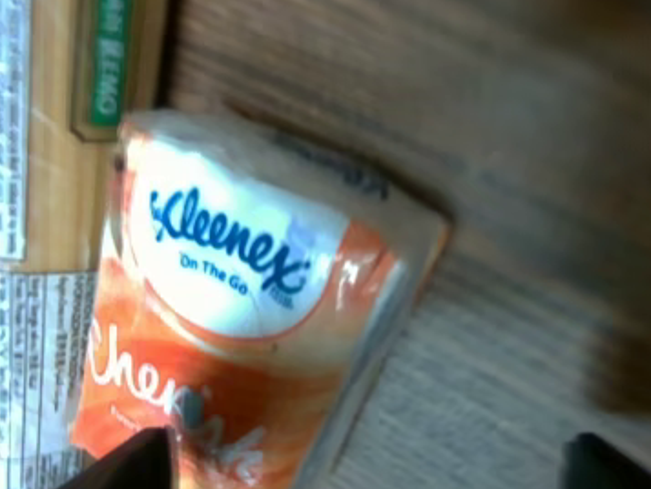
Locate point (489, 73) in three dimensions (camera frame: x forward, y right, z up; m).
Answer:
(0.093, 0.026, 0.027)

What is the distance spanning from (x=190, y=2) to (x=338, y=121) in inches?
1.43

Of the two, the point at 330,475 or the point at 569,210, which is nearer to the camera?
the point at 569,210

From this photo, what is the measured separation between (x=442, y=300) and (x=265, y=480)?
45 millimetres

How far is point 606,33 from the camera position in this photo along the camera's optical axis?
0.274 ft

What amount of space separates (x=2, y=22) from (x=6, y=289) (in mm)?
49

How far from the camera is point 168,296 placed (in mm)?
96

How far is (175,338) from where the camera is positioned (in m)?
0.098

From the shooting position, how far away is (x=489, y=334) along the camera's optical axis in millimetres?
107

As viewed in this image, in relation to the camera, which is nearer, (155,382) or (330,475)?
(155,382)

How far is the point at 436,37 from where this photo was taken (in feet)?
0.310

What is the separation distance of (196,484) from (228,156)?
5.9cm

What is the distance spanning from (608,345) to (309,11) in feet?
0.254

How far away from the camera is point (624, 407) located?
3.92 inches

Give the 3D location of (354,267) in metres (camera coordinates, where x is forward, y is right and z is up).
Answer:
(0.085, 0.004, -0.003)

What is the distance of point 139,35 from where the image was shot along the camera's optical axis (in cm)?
10.5

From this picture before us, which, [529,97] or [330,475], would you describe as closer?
[529,97]

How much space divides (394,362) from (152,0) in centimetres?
8.0

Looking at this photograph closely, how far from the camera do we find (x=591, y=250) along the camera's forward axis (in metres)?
0.094

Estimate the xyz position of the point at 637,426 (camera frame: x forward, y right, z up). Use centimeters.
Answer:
(10.0, 5.5, -3.2)

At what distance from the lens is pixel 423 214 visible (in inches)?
3.96
